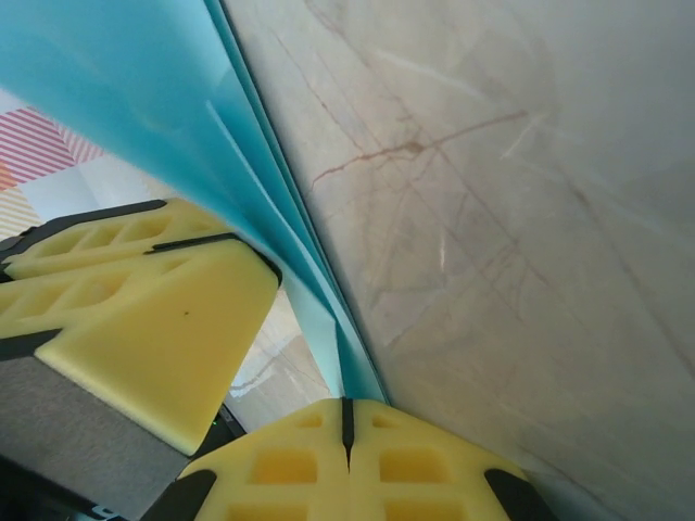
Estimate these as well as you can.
[request] How far is point x=52, y=364 from where the picture was taken? Use inches. Roughly is fine.
[reply] about 3 inches
[request] Say how far point x=518, y=293 is from point x=280, y=340. Use inches. Roughly is fine.
[reply] about 4 inches
[request] Let me know the depth of point x=518, y=293. Use inches. Roughly is fine.
[reply] about 2 inches
